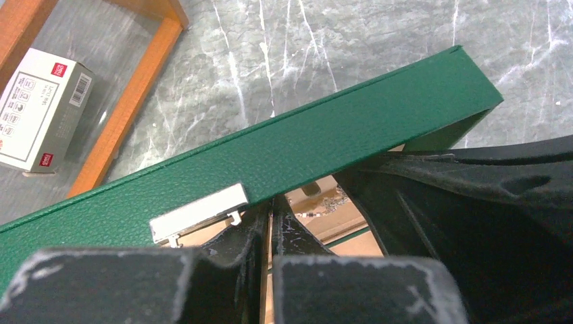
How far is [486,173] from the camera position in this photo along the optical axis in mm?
82

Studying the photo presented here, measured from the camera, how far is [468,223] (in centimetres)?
8.6

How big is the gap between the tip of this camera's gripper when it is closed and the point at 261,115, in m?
0.20

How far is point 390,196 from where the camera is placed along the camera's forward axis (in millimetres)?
113

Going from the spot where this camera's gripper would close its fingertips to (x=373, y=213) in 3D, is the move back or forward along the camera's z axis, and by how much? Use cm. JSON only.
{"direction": "back", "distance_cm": 2.4}

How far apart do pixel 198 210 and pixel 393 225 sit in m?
0.08

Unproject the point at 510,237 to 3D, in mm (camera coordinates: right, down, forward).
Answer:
(59, 19, 75)

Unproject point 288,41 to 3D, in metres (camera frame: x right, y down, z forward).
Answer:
(0.003, -0.144, 0.342)

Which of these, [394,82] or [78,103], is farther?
[78,103]

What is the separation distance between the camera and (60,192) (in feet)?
1.01

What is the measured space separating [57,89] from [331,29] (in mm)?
294

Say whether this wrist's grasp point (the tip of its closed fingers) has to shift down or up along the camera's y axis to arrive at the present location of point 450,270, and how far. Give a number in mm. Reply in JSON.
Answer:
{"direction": "down", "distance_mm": 17}

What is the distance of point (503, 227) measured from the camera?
7.6 cm

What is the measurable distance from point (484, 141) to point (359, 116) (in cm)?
30.3

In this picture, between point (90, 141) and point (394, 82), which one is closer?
point (394, 82)

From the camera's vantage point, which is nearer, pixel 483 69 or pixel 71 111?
pixel 71 111

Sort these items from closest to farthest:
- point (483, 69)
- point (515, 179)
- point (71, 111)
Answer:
point (515, 179) < point (71, 111) < point (483, 69)

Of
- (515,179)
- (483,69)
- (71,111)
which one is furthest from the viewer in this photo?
(483,69)

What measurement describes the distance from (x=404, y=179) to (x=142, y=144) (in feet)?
0.98

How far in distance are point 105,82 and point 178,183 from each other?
11.32 inches

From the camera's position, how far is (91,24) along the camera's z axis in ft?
1.08

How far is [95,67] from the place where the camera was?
31.9 centimetres

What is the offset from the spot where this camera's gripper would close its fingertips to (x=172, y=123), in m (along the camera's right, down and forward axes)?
(-0.121, -0.063, 0.177)

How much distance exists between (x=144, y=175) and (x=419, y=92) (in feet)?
0.34

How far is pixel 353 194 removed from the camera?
0.433ft

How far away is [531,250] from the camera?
72 mm

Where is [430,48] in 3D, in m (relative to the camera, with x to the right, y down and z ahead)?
(0.172, -0.138, 0.345)
